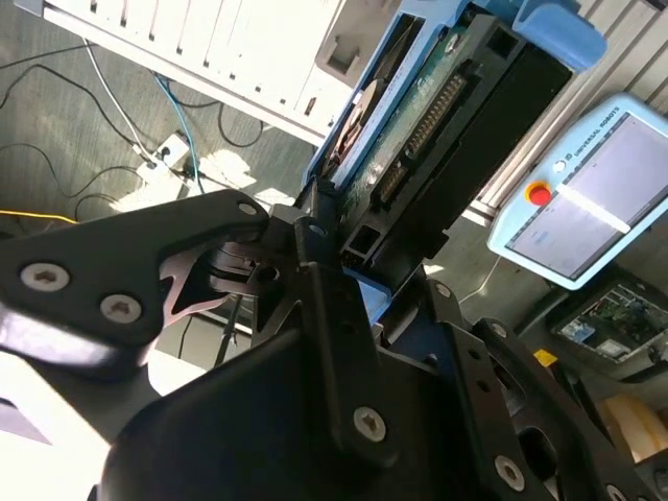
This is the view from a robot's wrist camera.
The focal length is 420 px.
(1) How far from the camera would you say the point at 200,448 is? Measure in inches.
Solution: 2.3 inches
(2) Which lies at a shorter distance from the camera: the point at 289,156 or the point at 572,187?
Solution: The point at 572,187
(3) For this image, determine the depth of the point at 516,309. Measure in inches.
Solution: 77.3 inches
(4) Could you work out the distance between the point at 572,187 and the point at 280,180? Measure in inches.
Solution: 45.0 inches
(5) Can you tell how far the point at 528,124 is from the camera? Measure in inches.
Solution: 4.0 inches
(6) Find how much deeper the point at 280,180 is than the point at 367,191 in this image. Measure in inches.
Solution: 58.8 inches
(7) What is the direct line distance between the point at 528,124 and the point at 367,191? Measure in inches.
Solution: 1.8 inches
